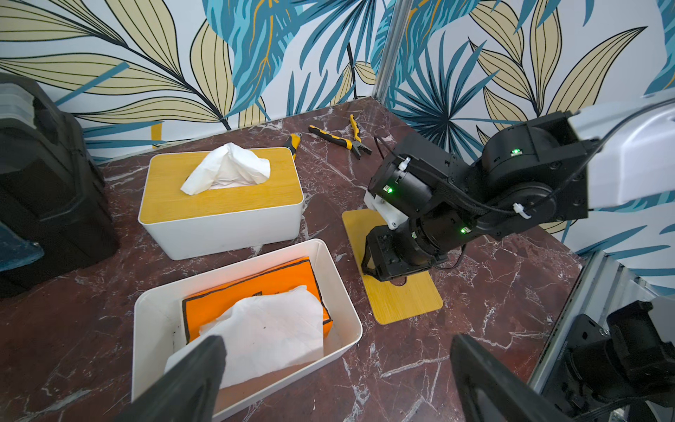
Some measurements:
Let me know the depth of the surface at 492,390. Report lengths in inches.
Approximately 2.8 inches.
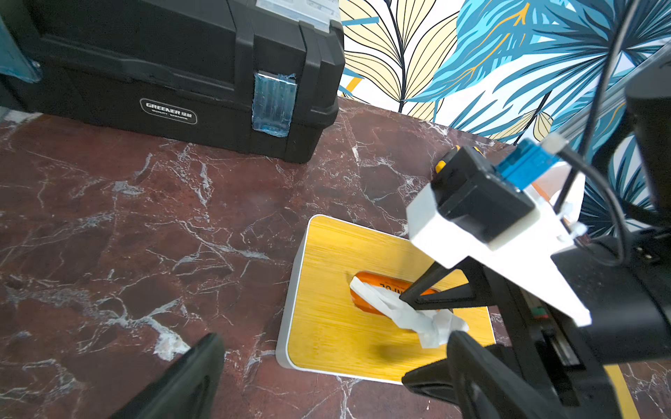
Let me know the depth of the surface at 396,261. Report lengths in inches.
Approximately 9.8 inches.
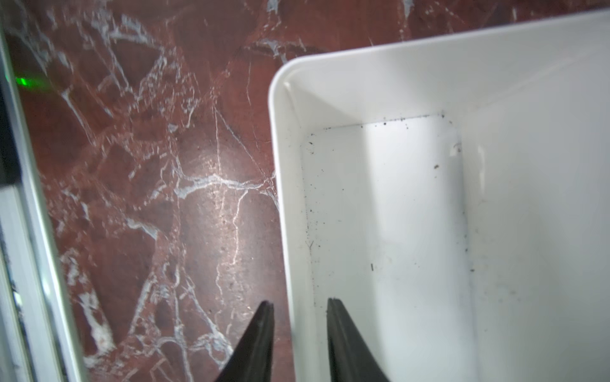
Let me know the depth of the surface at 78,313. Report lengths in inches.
Approximately 7.5 inches.
